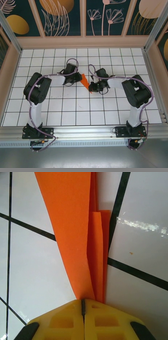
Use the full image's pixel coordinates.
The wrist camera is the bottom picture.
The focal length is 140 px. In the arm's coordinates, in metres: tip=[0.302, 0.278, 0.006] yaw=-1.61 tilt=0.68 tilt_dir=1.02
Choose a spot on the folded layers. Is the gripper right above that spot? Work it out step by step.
Folded layers: pixel (74, 220)
Spot straight below the gripper: (86, 306)
Offset right in the image ≈ -0.002 m
Offset up in the image ≈ 0.055 m
Image right, in the arm's axes = (cos(yaw), sin(yaw)) = (cos(-1.61), sin(-1.61)) = (-0.039, -0.999)
Image up, in the arm's axes = (-sin(yaw), cos(yaw)) = (0.999, -0.039)
Move = offset right * image right + offset up * image up = -0.002 * (-0.039, -0.999) + 0.055 * (0.999, -0.039) = (0.055, 0.000) m
Target = tip + move = (0.302, 0.278) + (0.055, 0.000) = (0.357, 0.278) m
Distance to move = sqrt(0.055^2 + 0.000^2) = 0.055 m
Lined up (within 0.02 m)? 0.055 >= 0.02, so no
